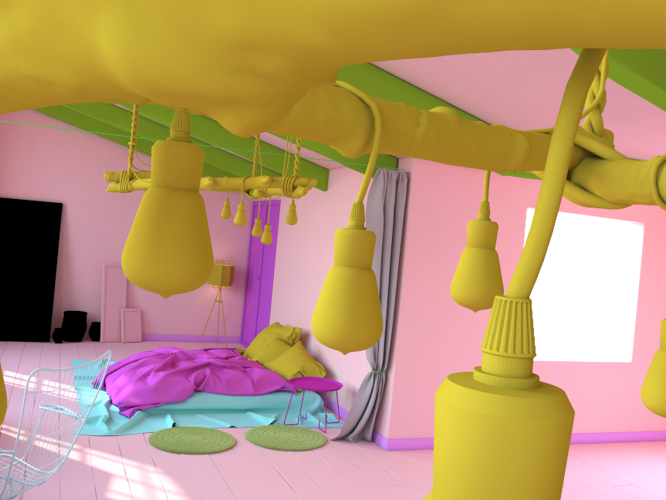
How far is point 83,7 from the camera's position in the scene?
352 millimetres

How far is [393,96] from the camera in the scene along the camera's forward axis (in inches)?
188

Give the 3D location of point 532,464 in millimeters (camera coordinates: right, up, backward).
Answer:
(79, -85, -271)

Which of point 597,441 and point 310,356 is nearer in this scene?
point 597,441

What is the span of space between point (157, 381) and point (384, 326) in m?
2.58

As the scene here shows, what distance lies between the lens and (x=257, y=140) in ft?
21.9

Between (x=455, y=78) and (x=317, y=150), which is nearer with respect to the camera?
(x=455, y=78)

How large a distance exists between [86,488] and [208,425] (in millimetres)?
1991

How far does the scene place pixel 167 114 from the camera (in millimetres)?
8137

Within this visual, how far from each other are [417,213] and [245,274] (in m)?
6.13

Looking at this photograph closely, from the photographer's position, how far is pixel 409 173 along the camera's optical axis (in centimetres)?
683

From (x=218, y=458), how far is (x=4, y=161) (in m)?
7.08

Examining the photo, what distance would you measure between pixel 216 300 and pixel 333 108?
11.2 meters

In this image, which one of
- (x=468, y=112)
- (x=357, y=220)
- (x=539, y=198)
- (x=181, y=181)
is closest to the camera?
(x=539, y=198)

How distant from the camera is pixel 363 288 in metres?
0.93

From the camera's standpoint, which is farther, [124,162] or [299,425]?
[124,162]

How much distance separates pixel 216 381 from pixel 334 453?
5.98 feet

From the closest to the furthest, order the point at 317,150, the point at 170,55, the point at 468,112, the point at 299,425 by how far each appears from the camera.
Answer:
the point at 170,55
the point at 468,112
the point at 317,150
the point at 299,425

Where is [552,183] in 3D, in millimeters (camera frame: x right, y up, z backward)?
(96, 29, -297)

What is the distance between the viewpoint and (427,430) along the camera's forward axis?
697cm

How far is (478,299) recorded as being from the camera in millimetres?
1269

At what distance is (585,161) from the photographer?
1382 mm

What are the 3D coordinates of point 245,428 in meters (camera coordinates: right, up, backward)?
(-0.91, -1.85, -7.13)
